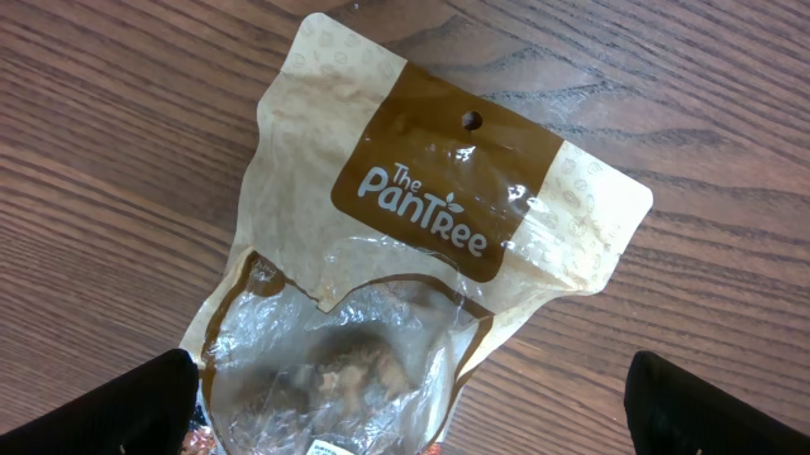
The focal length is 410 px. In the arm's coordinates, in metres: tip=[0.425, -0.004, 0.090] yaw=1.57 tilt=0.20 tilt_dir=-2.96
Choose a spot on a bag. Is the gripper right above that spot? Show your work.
Bag: pixel (432, 216)
Where the gripper would land: (410, 270)
Offset right in the picture ≈ 0.008 m
Offset up in the picture ≈ 0.022 m
Picture right, in the arm's axes = (cos(yaw), sin(yaw)) = (cos(1.57), sin(1.57)) = (0.001, 1.000)
Picture up, in the arm's axes = (-sin(yaw), cos(yaw)) = (-1.000, 0.001)
Move = offset right * picture right + offset up * picture up = 0.008 * (0.001, 1.000) + 0.022 * (-1.000, 0.001) = (-0.022, 0.008) m
Target = tip + move = (0.425, -0.004) + (-0.022, 0.008) = (0.403, 0.004) m
Distance to move = sqrt((-0.022)^2 + 0.008^2) = 0.023 m
Lined up (within 0.02 m)? 0.023 >= 0.02, so no
